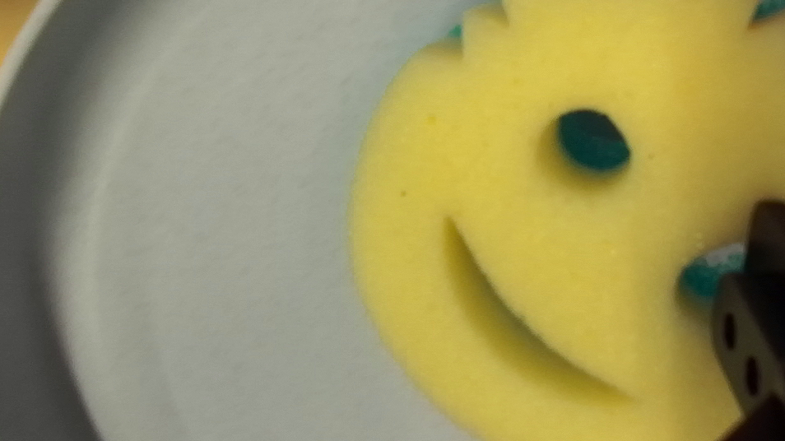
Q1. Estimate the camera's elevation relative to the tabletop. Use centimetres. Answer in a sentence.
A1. The camera is at 19.3cm.

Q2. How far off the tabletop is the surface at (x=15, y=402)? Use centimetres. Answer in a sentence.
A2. Its height is 1.7cm.

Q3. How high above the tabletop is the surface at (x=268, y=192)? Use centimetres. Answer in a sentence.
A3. Its height is 0.0cm.

